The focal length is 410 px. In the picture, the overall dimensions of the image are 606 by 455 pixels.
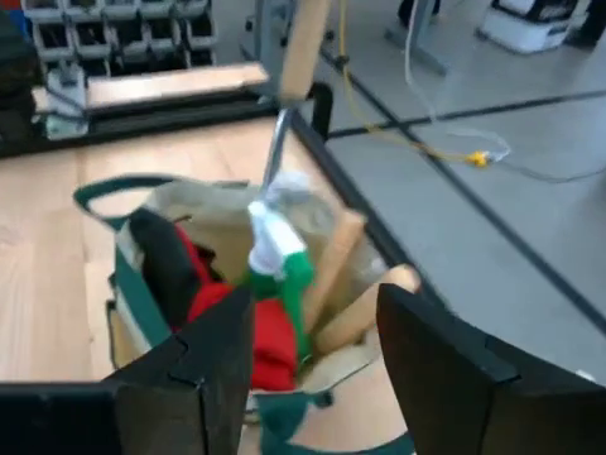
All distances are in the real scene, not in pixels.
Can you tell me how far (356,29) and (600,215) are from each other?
2248 mm

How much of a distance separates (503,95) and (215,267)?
285.2 cm

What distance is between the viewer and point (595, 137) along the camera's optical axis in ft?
7.87

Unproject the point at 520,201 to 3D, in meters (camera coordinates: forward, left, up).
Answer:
(1.914, -0.989, 0.117)

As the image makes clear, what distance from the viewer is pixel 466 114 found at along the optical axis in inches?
96.50

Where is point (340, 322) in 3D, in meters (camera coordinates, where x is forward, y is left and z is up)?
(0.255, -0.023, -0.059)

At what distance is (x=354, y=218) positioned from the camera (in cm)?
26.5

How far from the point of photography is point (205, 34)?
2093mm

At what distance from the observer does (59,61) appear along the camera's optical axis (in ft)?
5.95

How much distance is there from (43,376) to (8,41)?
0.37 meters

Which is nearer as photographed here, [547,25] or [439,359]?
[439,359]

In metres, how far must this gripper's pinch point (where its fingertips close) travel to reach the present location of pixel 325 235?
0.17

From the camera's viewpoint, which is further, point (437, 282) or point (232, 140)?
point (437, 282)

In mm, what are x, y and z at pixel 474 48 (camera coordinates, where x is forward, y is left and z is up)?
(3180, -1300, 1366)

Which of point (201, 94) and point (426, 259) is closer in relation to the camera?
point (201, 94)

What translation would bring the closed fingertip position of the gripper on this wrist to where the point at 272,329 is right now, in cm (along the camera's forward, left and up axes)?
(11.4, 2.0, -3.7)

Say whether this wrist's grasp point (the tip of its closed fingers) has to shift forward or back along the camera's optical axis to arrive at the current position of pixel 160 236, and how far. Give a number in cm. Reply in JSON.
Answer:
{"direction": "forward", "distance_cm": 15.0}

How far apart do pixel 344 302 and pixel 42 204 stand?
0.39m

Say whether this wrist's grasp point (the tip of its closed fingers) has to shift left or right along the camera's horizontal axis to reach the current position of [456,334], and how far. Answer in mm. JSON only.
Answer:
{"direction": "right", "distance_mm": 24}

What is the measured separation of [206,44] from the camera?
209.5cm

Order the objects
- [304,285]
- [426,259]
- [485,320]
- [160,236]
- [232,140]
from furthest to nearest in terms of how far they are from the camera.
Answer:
[426,259]
[485,320]
[232,140]
[160,236]
[304,285]

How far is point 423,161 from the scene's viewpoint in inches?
81.45

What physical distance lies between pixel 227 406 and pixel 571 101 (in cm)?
324.5

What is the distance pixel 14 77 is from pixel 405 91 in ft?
8.05

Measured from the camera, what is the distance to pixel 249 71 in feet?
2.36

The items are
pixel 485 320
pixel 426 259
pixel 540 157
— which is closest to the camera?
pixel 485 320

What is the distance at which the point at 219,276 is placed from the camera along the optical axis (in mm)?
314
